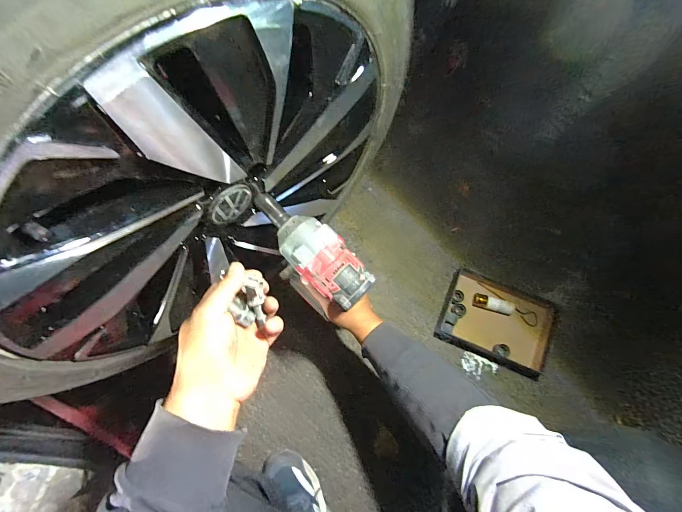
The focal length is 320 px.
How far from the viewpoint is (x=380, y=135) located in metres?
0.528

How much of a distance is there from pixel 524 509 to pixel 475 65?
0.770m

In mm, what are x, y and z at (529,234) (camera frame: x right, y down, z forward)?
(452, -52, 763)

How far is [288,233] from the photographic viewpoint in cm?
42.6

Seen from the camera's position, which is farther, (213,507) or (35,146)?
(213,507)

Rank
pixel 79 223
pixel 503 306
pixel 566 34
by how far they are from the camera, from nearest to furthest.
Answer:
pixel 79 223
pixel 566 34
pixel 503 306

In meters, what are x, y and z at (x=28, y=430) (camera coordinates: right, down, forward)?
(-0.506, 0.282, 0.515)

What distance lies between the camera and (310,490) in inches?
22.88

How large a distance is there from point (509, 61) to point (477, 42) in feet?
0.265

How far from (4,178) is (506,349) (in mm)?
756

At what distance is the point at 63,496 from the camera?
487 millimetres

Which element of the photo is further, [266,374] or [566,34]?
[266,374]

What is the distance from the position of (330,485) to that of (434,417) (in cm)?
36.6

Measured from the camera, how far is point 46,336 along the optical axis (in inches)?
11.71

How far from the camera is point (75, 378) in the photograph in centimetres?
37.7

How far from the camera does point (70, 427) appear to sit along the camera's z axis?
0.561 metres

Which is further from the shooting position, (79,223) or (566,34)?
(566,34)

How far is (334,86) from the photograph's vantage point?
1.154 feet

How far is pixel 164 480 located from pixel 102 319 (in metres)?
0.184

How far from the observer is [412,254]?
766 millimetres

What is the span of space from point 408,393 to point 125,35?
438mm

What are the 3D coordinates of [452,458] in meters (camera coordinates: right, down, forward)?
(0.127, 0.230, 0.363)

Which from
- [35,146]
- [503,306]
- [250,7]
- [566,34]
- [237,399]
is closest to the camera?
[35,146]
